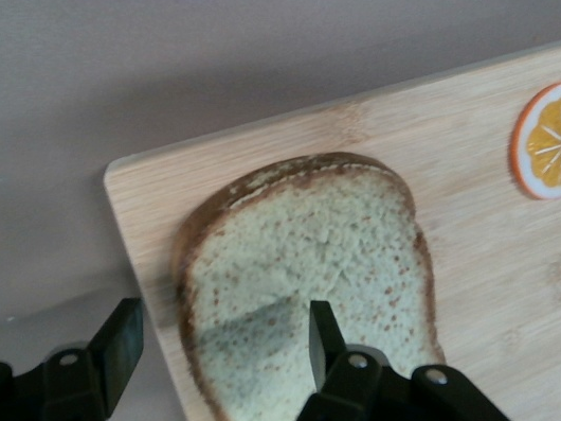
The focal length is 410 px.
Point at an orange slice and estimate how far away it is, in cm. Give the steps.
Pixel: (555, 136)
Edges: (550, 86), (550, 198)
Apparent span = 198 − 86 = 112 px
Real span ≈ 5.7 cm
Depth = focal length × real span ÷ apparent span = 410 × 5.7 ÷ 112 = 20.9 cm
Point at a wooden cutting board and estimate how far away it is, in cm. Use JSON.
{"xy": [466, 142], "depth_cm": 18.8}
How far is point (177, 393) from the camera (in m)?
0.193
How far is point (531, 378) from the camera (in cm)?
24.3
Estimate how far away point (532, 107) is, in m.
0.189
